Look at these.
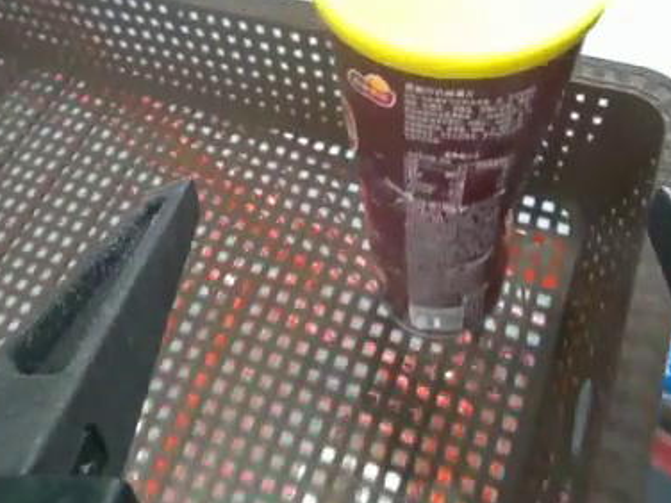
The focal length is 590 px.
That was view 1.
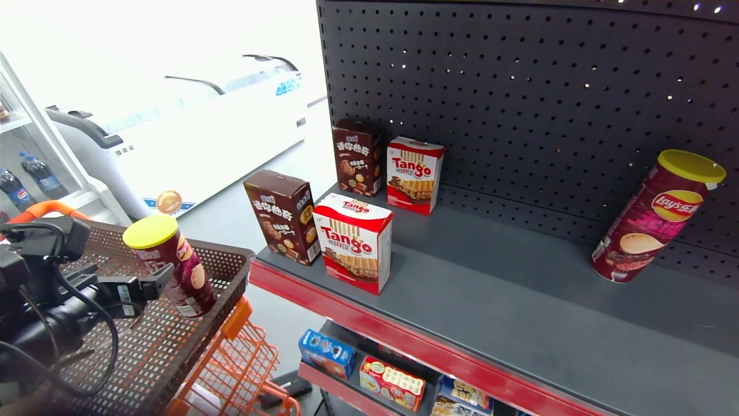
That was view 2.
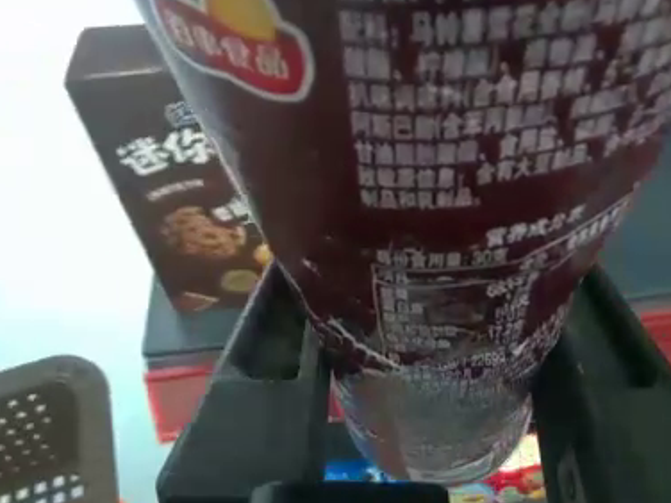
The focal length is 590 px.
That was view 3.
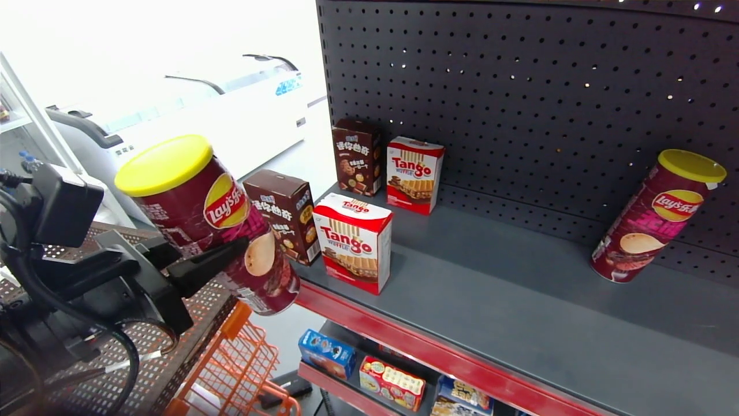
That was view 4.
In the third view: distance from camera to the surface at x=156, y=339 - 29.9 cm
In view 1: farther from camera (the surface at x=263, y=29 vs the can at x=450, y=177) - the surface at x=263, y=29
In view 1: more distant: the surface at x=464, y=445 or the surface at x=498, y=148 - the surface at x=464, y=445
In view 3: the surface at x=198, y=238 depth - 27.4 cm
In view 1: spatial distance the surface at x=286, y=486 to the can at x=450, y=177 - 18.6 cm
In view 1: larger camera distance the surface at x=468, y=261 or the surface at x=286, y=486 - the surface at x=286, y=486
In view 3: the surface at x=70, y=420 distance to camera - 36.6 cm
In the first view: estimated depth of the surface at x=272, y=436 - 28.6 cm
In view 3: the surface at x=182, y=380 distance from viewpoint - 29.1 cm
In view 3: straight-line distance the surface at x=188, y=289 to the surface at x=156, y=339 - 3.0 cm
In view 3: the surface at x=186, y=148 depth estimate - 23.7 cm
